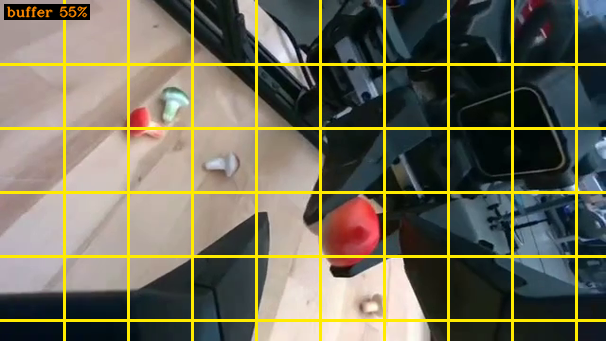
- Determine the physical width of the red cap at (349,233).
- 28 mm
